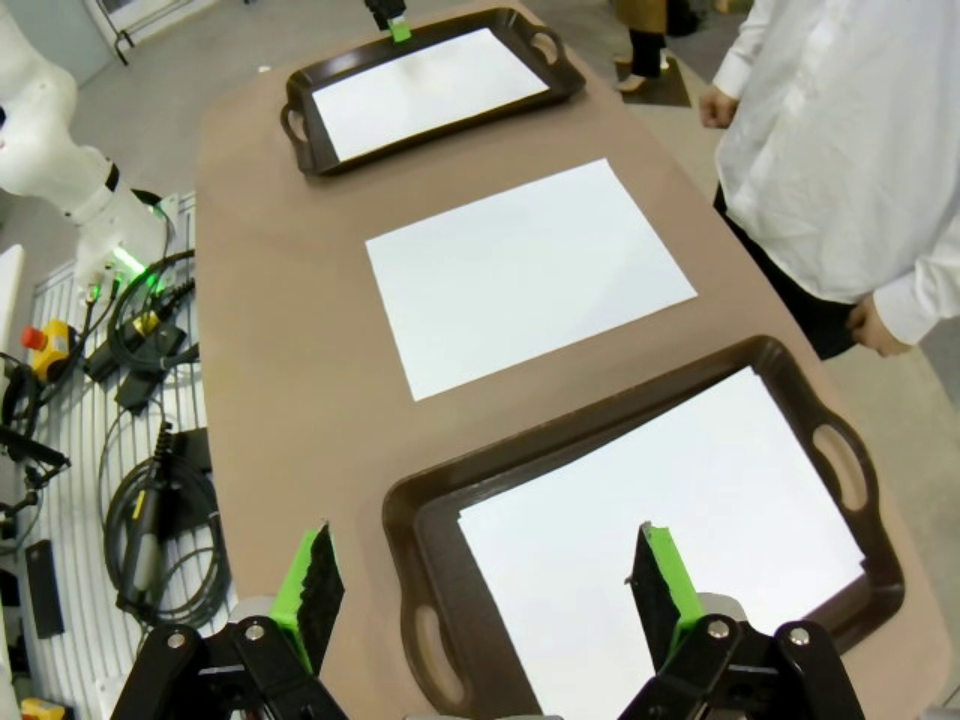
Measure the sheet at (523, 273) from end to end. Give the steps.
Physical span ~ 29.5 cm
Edges: (390, 321), (652, 227)
Span in the image = sqrt((652 - 390)**2 + (321 - 227)**2) = 278 px
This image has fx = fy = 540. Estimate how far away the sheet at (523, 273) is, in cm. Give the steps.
Depth = focal length * physical span / span in the image = 540 * 29.5 / 278 = 57.3 cm
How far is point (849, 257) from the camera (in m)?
0.53
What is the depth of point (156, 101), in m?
2.46
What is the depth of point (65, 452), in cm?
69.6
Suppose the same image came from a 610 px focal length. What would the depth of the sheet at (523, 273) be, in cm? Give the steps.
Depth = focal length * physical span / span in the image = 610 * 29.5 / 278 = 64.7 cm
